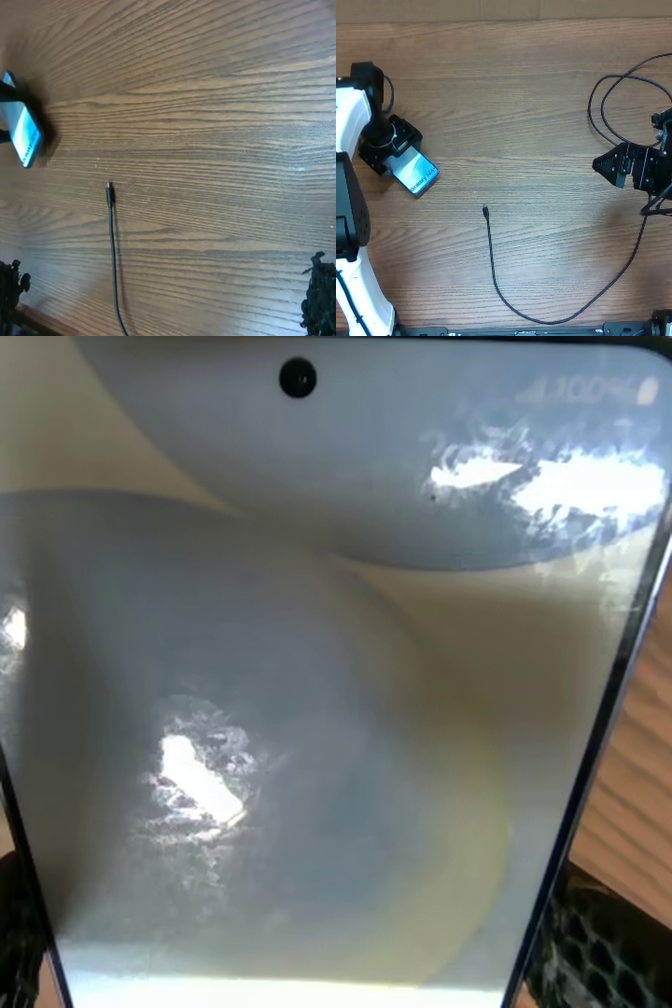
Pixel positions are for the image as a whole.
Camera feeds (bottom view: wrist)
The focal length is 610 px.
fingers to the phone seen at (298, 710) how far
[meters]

0.040 m.

